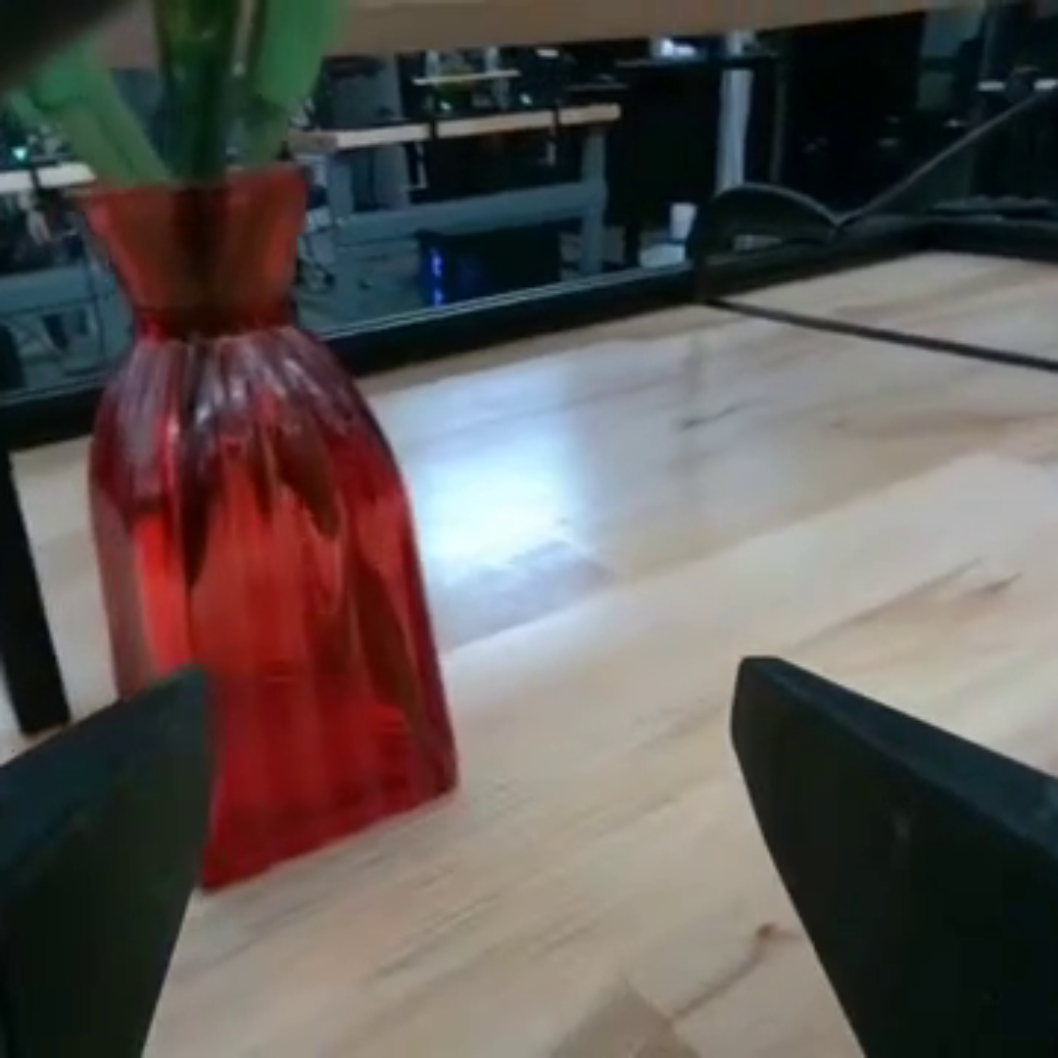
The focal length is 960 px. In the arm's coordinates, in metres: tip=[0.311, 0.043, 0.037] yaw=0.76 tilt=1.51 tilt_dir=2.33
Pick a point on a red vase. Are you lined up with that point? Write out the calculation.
Red vase: pixel (260, 504)
Spot straight below the gripper: (475, 1033)
Error right in the picture ≈ -0.030 m
Error up in the picture ≈ 0.041 m
Picture right, in the arm's axes = (cos(yaw), sin(yaw)) = (cos(0.76), sin(0.76)) = (0.725, 0.689)
Picture up, in the arm's axes = (-sin(yaw), cos(yaw)) = (-0.689, 0.725)
Move = error right · picture right + error up · picture up = -0.030 · (0.725, 0.689) + 0.041 · (-0.689, 0.725) = (-0.050, 0.009) m
Target = tip + move = (0.311, 0.043) + (-0.050, 0.009) = (0.261, 0.052) m
Distance to move = √((-0.050)² + 0.009²) = 0.051 m
Lined up (within 0.02 m)? 0.051 ≥ 0.02, so no
